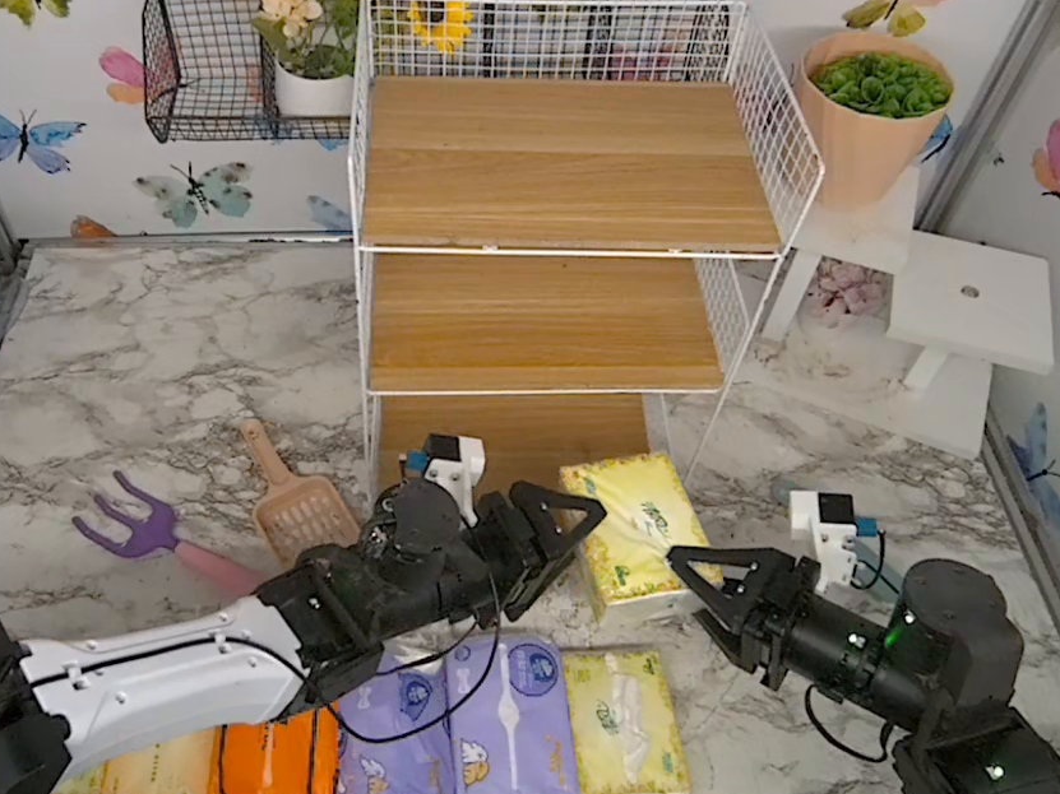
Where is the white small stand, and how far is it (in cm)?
(963, 311), 95.4 cm
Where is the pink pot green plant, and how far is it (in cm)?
(870, 110), 85.1 cm
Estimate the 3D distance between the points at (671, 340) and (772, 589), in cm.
22.5
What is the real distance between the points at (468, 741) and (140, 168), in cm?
77.4
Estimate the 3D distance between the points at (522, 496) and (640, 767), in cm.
26.9
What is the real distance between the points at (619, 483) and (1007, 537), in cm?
49.0
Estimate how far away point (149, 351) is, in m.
1.134
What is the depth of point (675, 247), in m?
0.668
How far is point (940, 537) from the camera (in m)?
0.976
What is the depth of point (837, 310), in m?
1.047
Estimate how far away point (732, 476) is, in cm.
102.3
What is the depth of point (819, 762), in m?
0.841
